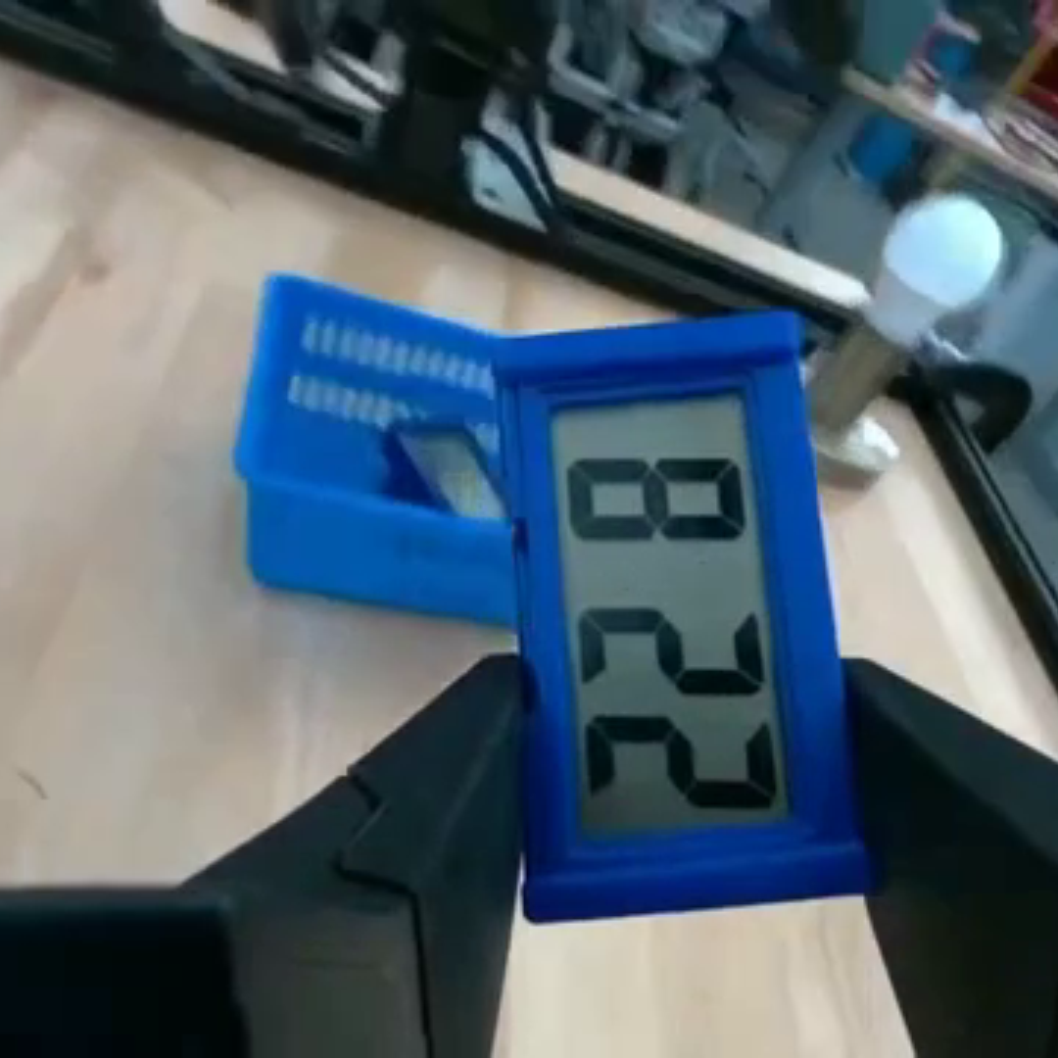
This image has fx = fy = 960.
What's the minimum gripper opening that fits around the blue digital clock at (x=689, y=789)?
My estimate is 3.2 centimeters.
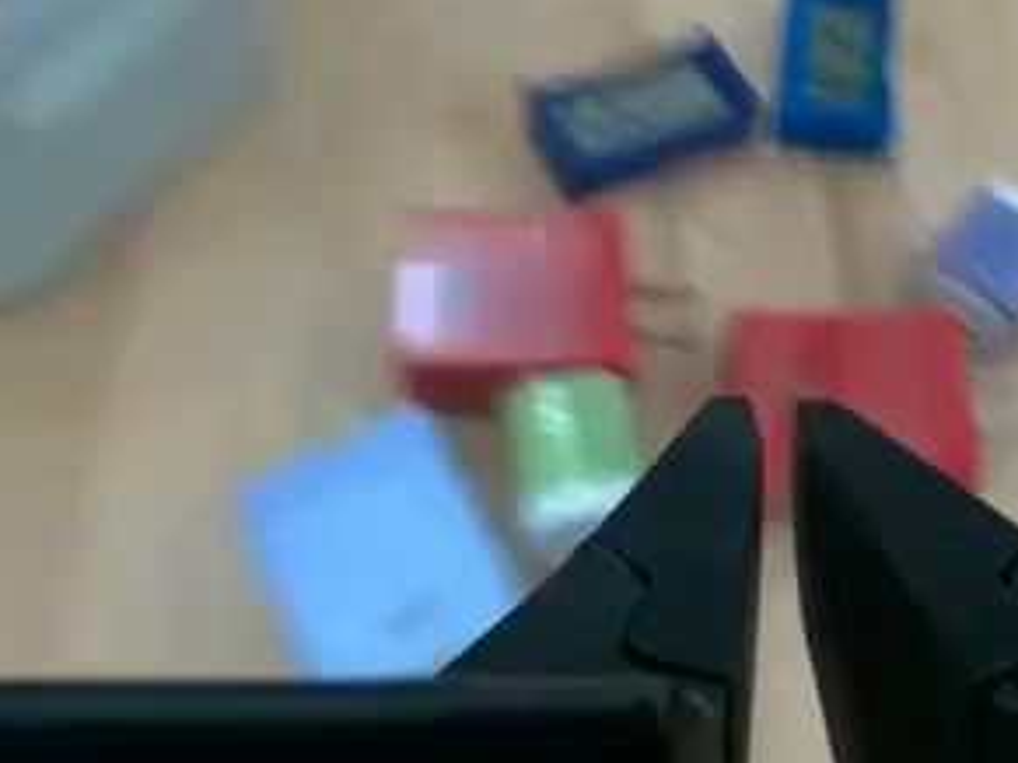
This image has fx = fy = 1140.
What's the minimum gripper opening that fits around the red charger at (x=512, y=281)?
My estimate is 5.6 centimeters.
